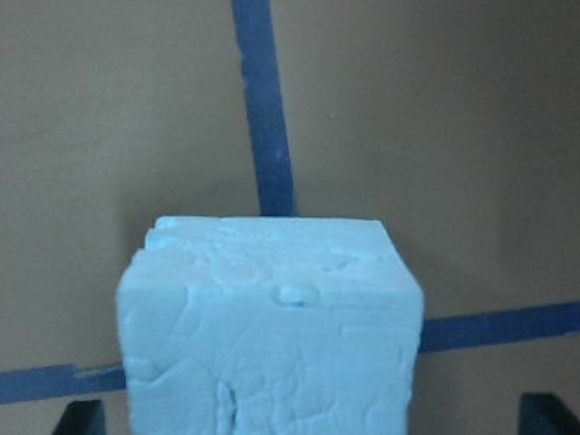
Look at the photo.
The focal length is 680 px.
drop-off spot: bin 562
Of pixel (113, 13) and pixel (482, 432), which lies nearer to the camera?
pixel (113, 13)
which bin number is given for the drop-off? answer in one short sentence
the drop-off is bin 562.
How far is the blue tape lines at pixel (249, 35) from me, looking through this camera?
175mm
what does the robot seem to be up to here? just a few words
probably grabbing or placing a block
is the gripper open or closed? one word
open
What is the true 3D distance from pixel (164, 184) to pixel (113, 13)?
47mm
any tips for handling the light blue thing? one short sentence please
grip it gently by its sides, since its surface looks dented and creased.
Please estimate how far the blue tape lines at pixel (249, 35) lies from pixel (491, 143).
71mm
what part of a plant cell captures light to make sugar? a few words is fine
the chloroplast
